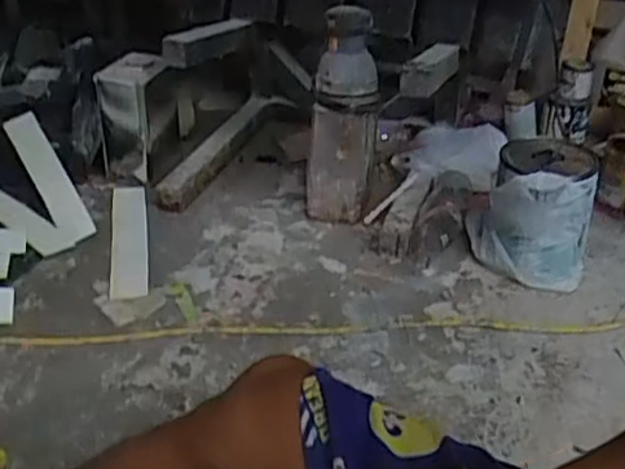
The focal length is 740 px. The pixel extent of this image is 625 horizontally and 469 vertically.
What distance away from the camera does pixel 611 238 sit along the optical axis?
142.2 centimetres

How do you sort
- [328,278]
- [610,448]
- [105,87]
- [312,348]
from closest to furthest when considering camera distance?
[610,448]
[312,348]
[328,278]
[105,87]

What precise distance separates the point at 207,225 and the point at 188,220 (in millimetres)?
43

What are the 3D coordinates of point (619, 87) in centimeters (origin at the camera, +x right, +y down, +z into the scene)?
(70.4, -33.9, 169.3)

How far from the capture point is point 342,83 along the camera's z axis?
1.323 meters

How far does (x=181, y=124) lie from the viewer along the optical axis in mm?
1849

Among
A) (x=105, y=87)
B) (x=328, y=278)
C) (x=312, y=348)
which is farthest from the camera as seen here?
(x=105, y=87)

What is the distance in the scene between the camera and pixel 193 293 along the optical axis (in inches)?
49.79

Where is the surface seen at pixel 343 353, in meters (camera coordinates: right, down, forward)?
(0.048, 0.182, 1.138)

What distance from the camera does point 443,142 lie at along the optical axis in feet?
5.145

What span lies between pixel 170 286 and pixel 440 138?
2.202 feet

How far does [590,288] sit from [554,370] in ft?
0.743

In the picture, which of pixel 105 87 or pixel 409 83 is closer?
pixel 409 83

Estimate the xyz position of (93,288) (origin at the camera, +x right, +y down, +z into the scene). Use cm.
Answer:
(-36.9, 9.2, 126.8)

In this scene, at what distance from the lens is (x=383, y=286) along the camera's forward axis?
4.170ft

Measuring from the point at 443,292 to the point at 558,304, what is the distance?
0.193 m

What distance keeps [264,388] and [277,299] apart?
64.4 cm

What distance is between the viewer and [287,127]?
1728 mm

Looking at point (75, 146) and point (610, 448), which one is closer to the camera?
point (610, 448)

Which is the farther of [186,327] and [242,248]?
[242,248]

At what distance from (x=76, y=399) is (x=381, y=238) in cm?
59.6

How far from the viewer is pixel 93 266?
4.438 ft

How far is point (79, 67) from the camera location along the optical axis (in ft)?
5.504
